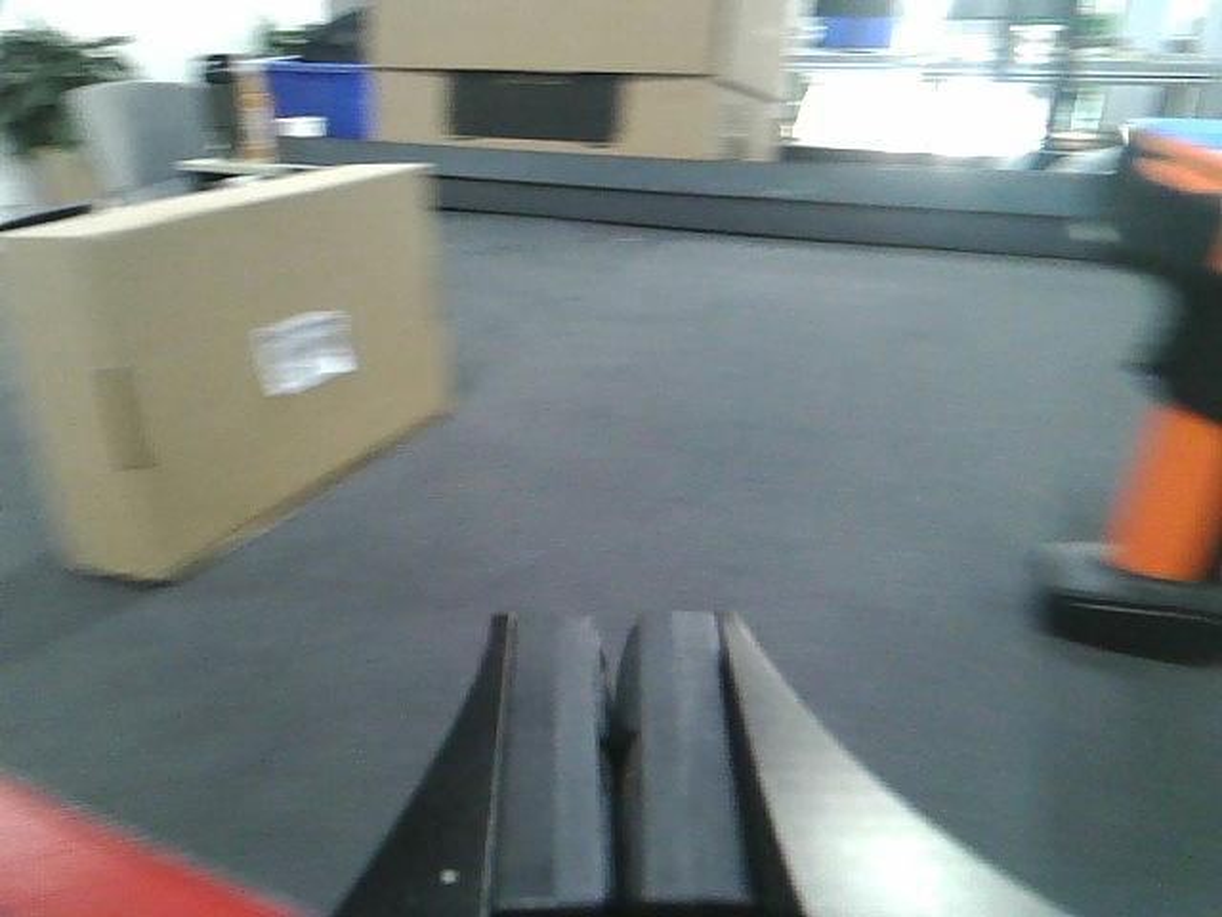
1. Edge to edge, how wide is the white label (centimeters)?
Something like 4.3 centimeters.
